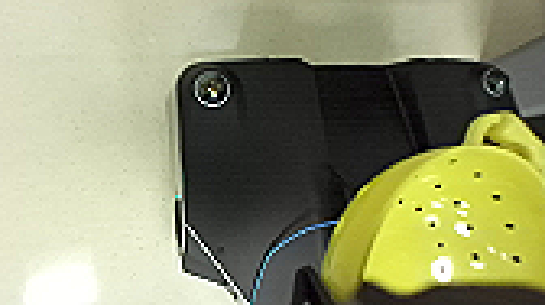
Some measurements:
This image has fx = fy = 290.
Prompt: From where this photo was taken, how far away is pixel (507, 235), in m? Return JSON.
Response: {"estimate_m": 0.154}

Prompt: If you measured from the camera, would pixel (319, 27) or pixel (30, 147) be closer? Return JSON.
Response: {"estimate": "pixel (30, 147)"}

Prompt: Looking at this photo, what's the depth of pixel (306, 27), in m? Return JSON.
Response: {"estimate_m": 0.845}

Prompt: How far from the camera would you say pixel (108, 257) is, in m? Return JSON.
Response: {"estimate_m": 0.664}

Prompt: How far does pixel (465, 108) lie from the point of view of this shot, in m? Return JSON.
Response: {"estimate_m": 0.552}

Prompt: Give me the depth of pixel (209, 82). (in m) Return JSON.
Response: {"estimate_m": 0.448}

Prompt: How distant is pixel (319, 27) from pixel (209, 82), in m? Return JSON.
Response: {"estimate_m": 0.535}

